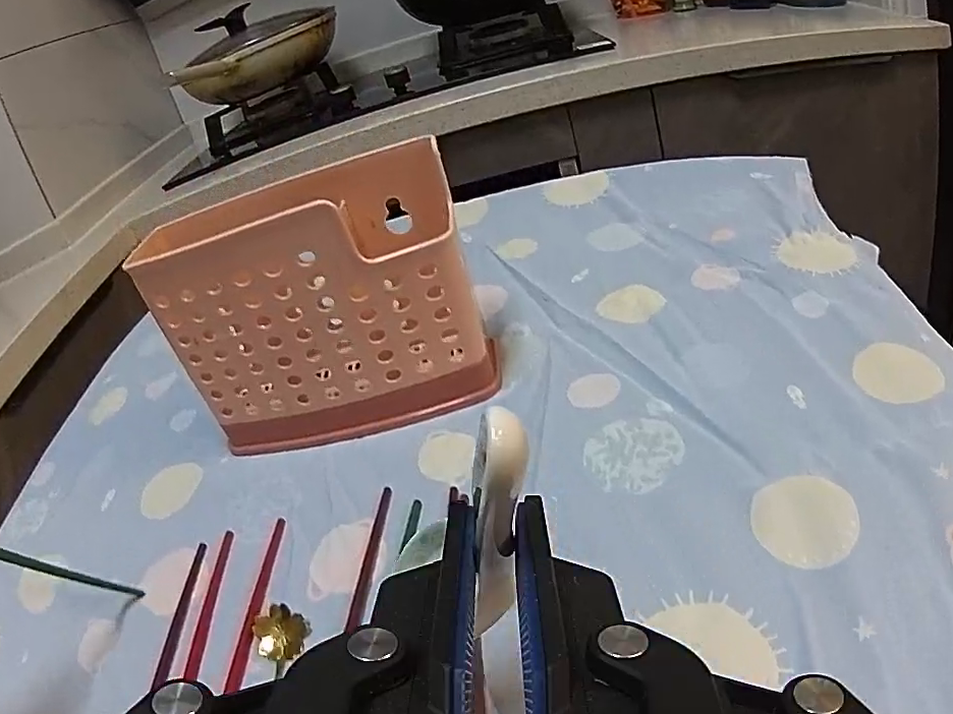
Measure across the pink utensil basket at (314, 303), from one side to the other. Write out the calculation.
Physical size ≈ 16.0 cm
Edges: (273, 184), (351, 436)
Apparent size = √((351 − 273)² + (436 − 184)²) = 264 px
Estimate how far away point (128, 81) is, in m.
1.085
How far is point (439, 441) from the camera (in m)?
0.353
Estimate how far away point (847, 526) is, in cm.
23.9
